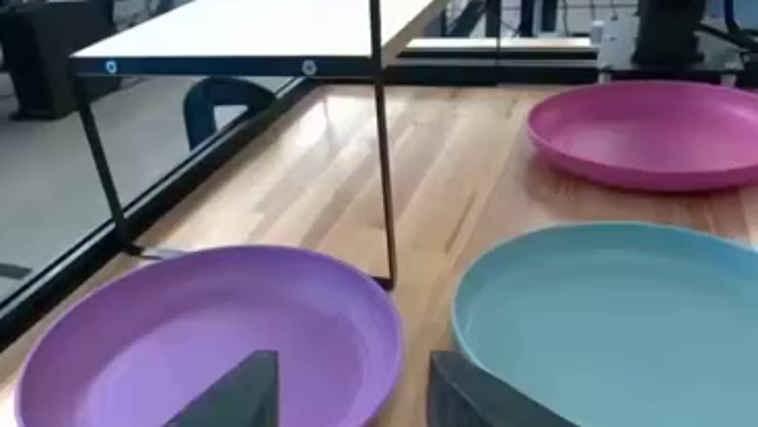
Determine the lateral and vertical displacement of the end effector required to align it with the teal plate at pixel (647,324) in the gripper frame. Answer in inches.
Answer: Shift 6.8 inches right and 3.7 inches down.
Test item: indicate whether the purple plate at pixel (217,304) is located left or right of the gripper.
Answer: For the purple plate at pixel (217,304), it's left.
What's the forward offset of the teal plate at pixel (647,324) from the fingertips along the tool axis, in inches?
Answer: Estimated 8.9 inches.
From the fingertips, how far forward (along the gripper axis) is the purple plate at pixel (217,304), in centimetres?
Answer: Around 28.1 centimetres to go.
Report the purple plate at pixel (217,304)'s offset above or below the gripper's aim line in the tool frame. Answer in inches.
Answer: Move the gripper 4.2 inches down.
